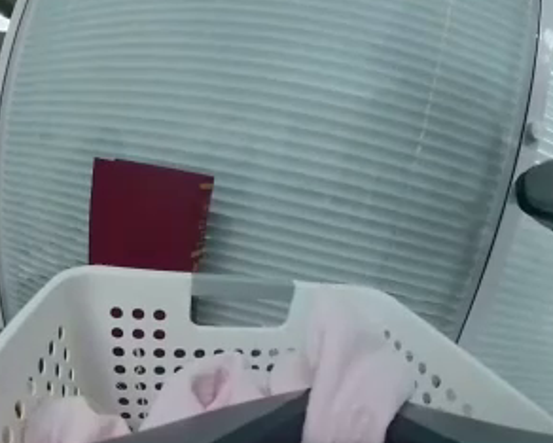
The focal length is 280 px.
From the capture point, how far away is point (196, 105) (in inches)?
19.10

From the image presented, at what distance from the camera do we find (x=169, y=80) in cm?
49.0

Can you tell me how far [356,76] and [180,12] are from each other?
0.341m

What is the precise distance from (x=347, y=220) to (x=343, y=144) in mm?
123

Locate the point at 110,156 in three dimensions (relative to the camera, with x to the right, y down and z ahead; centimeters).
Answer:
(-31.9, -12.8, 53.2)

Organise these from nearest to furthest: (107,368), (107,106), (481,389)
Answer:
1. (481,389)
2. (107,368)
3. (107,106)

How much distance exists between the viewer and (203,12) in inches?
18.24

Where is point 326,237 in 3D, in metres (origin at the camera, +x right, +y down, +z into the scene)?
(0.082, 0.026, 0.469)

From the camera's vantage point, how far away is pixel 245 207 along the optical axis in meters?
0.491

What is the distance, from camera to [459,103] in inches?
15.59

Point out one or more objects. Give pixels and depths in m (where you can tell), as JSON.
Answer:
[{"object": "dark red book", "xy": [150, 216], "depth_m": 0.405}, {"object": "pink cloth", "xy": [345, 421]}]

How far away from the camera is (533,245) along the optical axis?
0.388 meters

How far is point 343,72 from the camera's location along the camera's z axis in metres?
0.430

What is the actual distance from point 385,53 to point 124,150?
0.486 m

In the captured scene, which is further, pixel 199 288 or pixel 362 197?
pixel 362 197

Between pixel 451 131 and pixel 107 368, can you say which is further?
pixel 451 131

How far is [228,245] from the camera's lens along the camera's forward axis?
0.505 m

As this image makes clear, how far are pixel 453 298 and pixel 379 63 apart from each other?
425 millimetres
